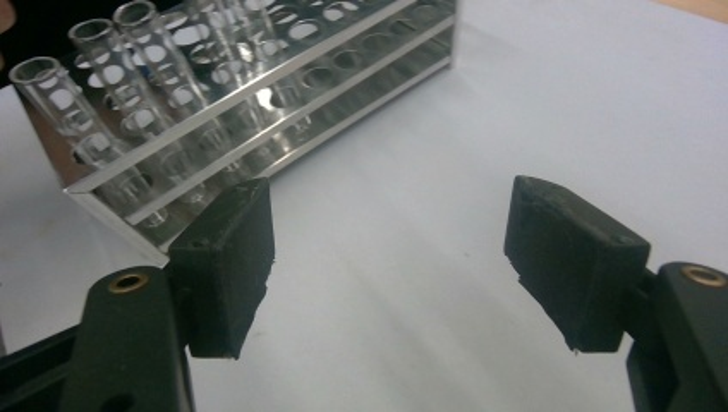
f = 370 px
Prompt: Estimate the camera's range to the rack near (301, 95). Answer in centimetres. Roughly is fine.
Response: 21 cm

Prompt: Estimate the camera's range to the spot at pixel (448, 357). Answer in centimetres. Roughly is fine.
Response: 17 cm

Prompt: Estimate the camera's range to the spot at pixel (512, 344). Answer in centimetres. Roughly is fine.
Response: 17 cm

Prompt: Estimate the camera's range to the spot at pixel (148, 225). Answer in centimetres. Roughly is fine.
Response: 19 cm

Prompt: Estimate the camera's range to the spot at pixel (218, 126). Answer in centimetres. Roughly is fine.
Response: 20 cm

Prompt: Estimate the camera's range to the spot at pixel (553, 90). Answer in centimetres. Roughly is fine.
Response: 26 cm

